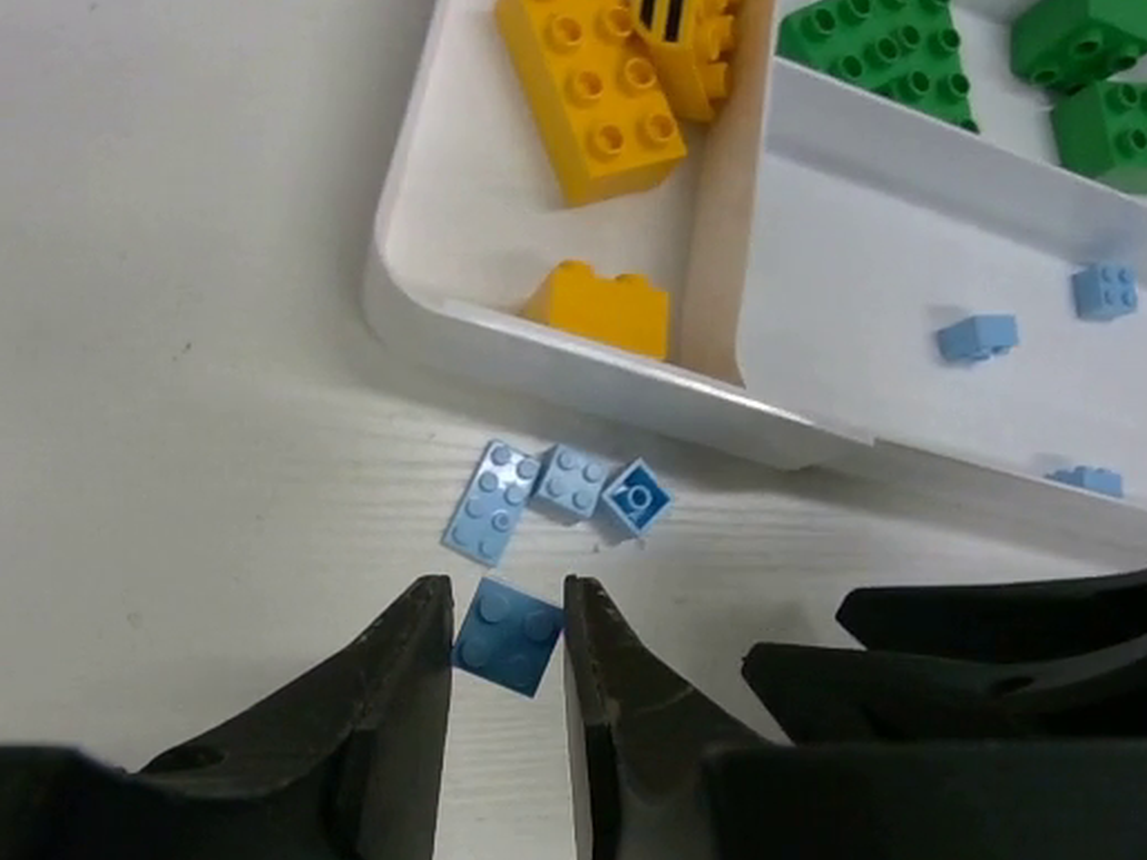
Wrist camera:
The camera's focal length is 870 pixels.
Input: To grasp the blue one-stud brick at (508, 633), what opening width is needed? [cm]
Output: Approx. 1.6 centimetres.
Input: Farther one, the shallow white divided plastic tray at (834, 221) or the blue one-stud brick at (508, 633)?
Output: The shallow white divided plastic tray.
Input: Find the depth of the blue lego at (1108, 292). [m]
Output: Approx. 0.294 metres.
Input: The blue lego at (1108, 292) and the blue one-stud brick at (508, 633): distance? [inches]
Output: Approx. 10.2 inches.
